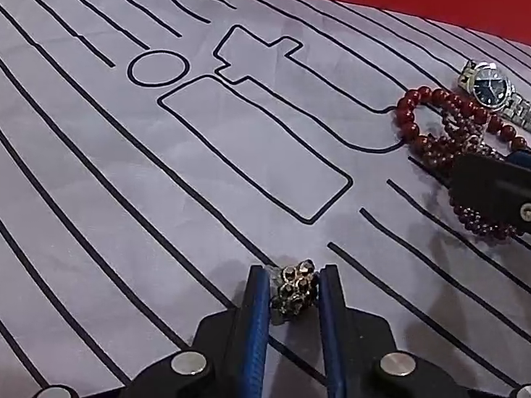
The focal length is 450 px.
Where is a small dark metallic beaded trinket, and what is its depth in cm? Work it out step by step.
Location: (292, 300)
Endpoints: (292, 265), (295, 316)
Size in pixels = √((295 − 292)² + (316 − 265)²) = 51 px
True size ≈ 1.5 cm
Depth = focal length × true size ÷ size in pixels = 450 × 1.5 ÷ 51 = 13.2 cm
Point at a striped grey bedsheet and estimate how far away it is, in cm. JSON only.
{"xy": [75, 200], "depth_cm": 13.4}
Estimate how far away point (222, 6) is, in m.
0.22
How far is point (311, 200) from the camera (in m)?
0.15
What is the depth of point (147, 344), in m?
0.11
